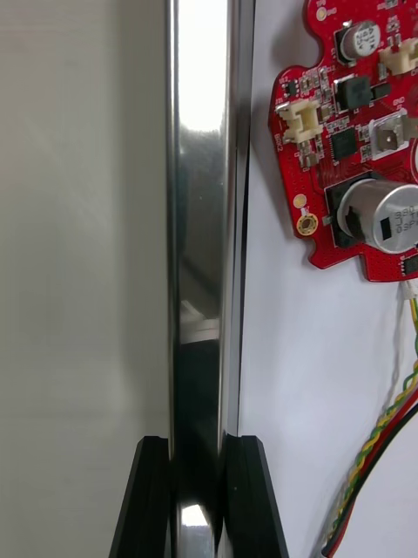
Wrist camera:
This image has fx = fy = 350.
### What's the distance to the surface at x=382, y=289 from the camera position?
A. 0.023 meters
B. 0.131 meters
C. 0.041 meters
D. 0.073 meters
B

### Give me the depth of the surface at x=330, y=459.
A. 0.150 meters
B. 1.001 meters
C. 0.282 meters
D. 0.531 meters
A

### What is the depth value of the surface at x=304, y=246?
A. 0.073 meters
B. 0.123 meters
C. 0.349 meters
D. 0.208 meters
B

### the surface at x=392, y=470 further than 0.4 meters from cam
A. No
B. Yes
A

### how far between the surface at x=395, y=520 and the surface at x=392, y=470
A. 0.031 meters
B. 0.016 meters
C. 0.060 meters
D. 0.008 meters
A

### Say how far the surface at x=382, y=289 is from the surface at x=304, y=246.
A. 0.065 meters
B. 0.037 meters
B

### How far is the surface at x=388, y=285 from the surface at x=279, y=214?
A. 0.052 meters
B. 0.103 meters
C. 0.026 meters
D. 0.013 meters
A

